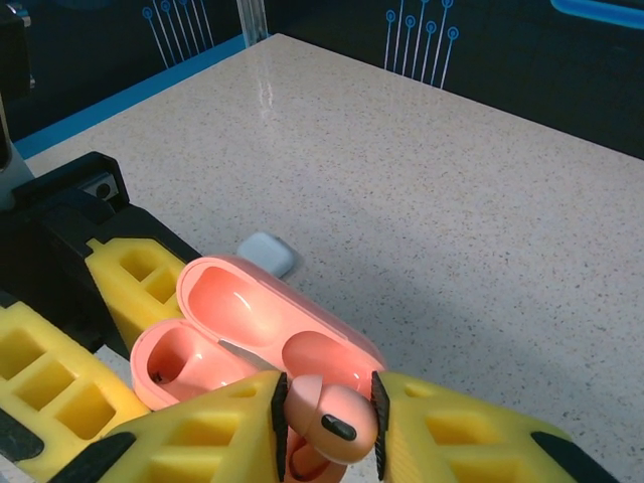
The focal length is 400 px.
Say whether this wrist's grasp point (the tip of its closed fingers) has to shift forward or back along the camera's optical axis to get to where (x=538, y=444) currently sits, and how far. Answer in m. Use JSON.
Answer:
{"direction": "back", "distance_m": 0.035}

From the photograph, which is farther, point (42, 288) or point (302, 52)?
point (302, 52)

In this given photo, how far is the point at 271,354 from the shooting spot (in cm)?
9.7

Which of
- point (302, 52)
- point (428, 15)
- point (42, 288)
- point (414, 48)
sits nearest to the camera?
point (42, 288)

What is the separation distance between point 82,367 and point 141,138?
56.4 cm

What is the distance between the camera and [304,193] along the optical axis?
493 millimetres

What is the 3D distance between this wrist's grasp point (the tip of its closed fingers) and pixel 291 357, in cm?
1.2

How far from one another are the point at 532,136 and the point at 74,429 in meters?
0.610

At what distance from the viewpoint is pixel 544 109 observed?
1.814 feet

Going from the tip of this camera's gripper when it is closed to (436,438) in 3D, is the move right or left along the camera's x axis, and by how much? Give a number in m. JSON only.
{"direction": "right", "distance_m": 0.019}

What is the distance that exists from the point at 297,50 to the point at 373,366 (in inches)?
30.21

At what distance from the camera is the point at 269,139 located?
57.0cm

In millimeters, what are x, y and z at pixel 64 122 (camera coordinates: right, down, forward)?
(-425, -203, 640)

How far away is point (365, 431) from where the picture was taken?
0.079m

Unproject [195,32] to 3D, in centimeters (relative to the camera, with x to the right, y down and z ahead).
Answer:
(-24.5, -40.9, 74.9)

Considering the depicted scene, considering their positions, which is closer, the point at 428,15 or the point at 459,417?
the point at 459,417

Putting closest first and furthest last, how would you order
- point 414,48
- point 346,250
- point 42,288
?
1. point 42,288
2. point 346,250
3. point 414,48

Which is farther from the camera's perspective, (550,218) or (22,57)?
(550,218)

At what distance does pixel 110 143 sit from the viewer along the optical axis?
58.0cm

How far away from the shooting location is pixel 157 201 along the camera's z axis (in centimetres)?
49.4

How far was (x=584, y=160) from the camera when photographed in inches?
20.15

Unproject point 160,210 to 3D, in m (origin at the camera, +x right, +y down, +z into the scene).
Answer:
(-0.201, -0.043, 0.483)

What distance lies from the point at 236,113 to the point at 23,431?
0.590 metres

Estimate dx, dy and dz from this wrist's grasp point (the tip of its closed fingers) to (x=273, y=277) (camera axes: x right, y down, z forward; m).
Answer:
(-0.014, -0.026, 0.009)

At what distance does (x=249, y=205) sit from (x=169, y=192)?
0.110 metres

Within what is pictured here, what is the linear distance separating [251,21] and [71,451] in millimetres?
884

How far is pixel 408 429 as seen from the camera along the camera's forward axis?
63 millimetres
